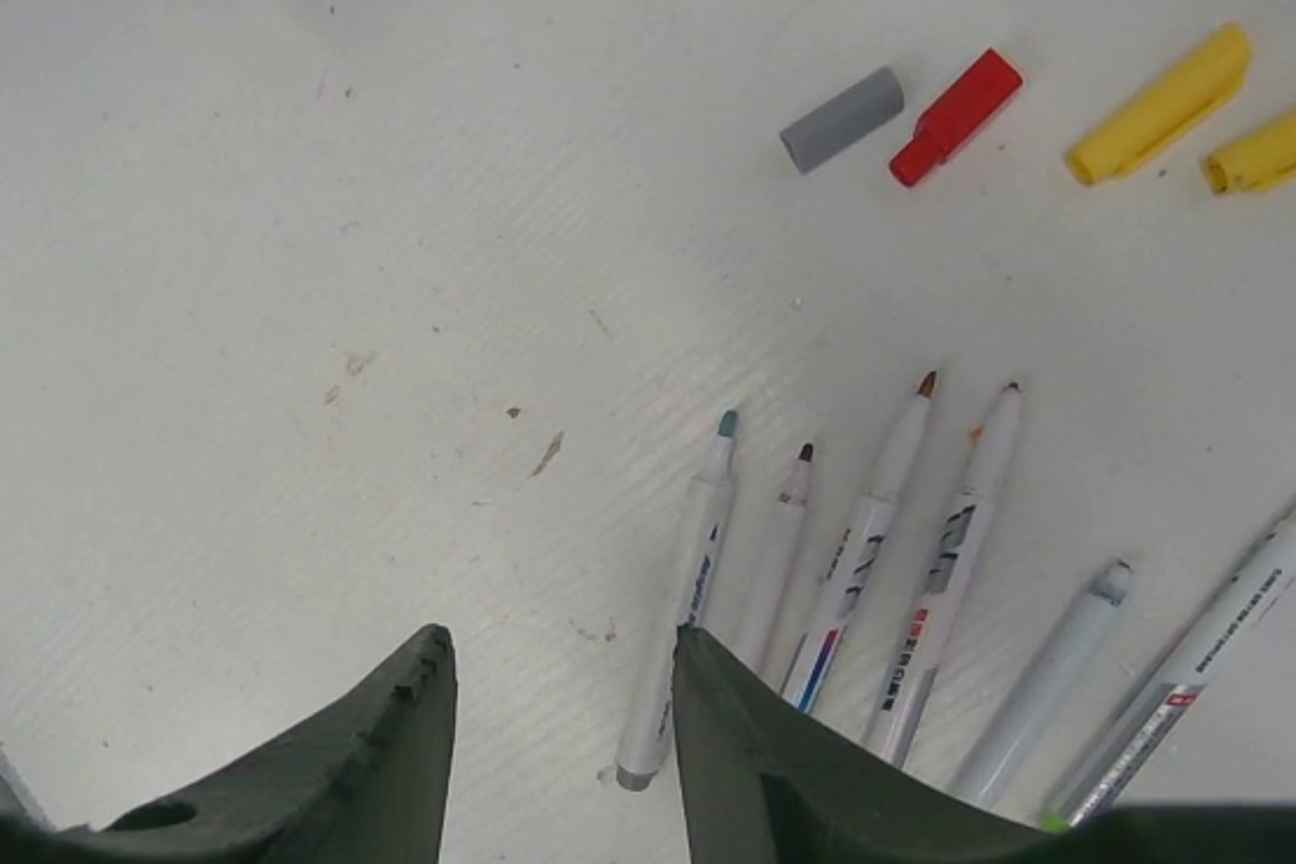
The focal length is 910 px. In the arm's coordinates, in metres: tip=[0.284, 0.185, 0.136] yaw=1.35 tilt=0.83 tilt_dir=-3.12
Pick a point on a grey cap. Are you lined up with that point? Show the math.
Grey cap: pixel (846, 117)
Spot straight below the gripper: (669, 568)
Gap right in the image ≈ 0.045 m
Gap up in the image ≈ 0.122 m
Image right, in the arm's axes = (cos(yaw), sin(yaw)) = (cos(1.35), sin(1.35)) = (0.219, 0.976)
Image up, in the arm's axes = (-sin(yaw), cos(yaw)) = (-0.976, 0.219)
Move = gap right × image right + gap up × image up = 0.045 × (0.219, 0.976) + 0.122 × (-0.976, 0.219) = (-0.109, 0.071) m
Goal = tip + move = (0.284, 0.185) + (-0.109, 0.071) = (0.175, 0.256) m
Length of the move = √((-0.109)² + 0.071²) = 0.130 m
Lined up (within 0.02 m)? 0.130 ≥ 0.02, so no
